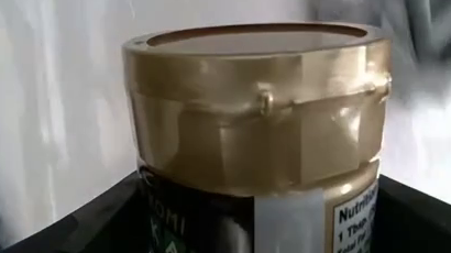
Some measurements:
end effector lateral offset to the tan-gold cap:
0.5 cm to the left
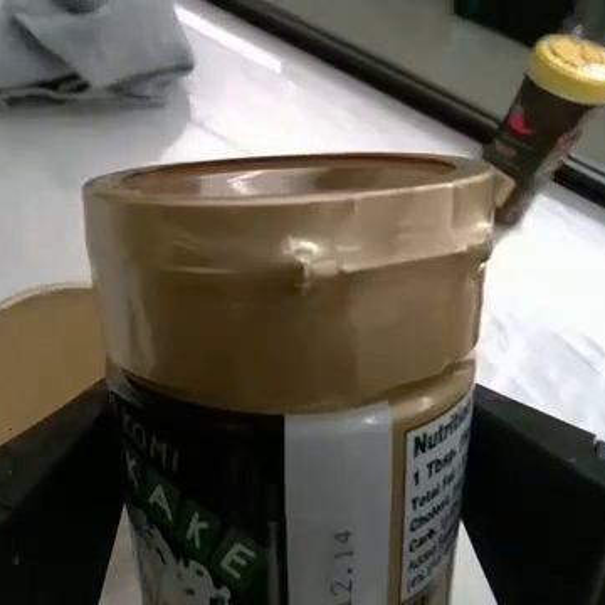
end effector lateral offset to the tan-gold cap located at (575,68):
17.3 cm to the right
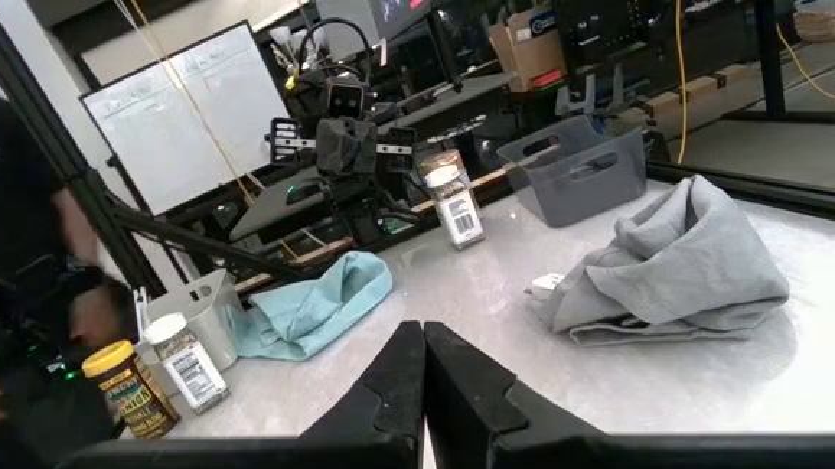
end effector lateral offset to the grey cloth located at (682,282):
18.2 cm to the right
